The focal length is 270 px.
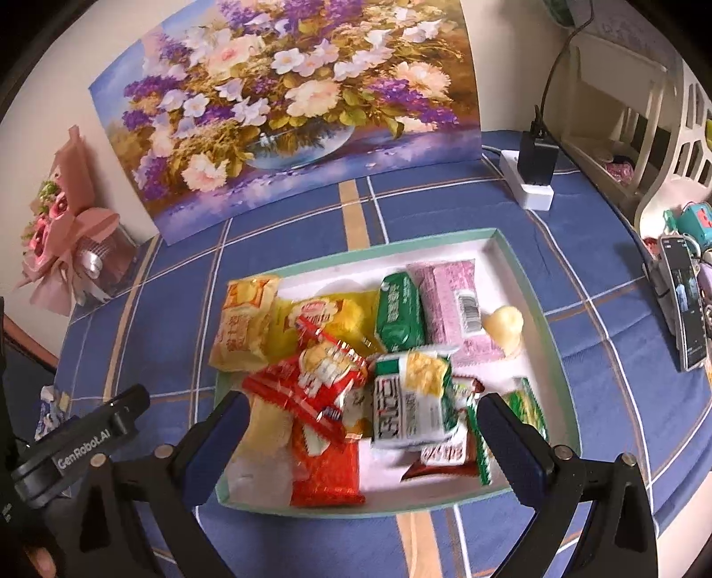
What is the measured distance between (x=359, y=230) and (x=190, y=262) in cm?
28.4

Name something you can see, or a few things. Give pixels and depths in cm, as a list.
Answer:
- flower painting (285,102): 28.7 cm
- blue plaid tablecloth (578,222): 26.8 cm
- green-white packet (413,400): 16.5 cm

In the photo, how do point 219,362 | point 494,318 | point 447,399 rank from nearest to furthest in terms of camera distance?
point 447,399 → point 494,318 → point 219,362

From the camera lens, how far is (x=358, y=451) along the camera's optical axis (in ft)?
0.648

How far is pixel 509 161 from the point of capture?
0.311 m

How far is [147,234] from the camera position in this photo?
0.471 metres

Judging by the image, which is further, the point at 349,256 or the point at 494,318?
the point at 349,256

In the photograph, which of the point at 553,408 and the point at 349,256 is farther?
the point at 349,256

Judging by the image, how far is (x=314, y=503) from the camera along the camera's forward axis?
0.172 m

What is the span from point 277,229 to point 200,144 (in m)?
0.198

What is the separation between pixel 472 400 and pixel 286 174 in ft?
1.275

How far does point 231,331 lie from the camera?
0.709 ft

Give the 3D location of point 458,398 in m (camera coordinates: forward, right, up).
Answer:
(0.180, 0.070, -0.062)

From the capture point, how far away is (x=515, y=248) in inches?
10.54

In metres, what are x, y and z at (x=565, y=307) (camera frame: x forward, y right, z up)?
(0.220, 0.207, 0.005)

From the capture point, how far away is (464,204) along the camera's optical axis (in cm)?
31.7

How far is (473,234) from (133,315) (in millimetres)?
532

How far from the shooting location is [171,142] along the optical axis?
29.0 cm
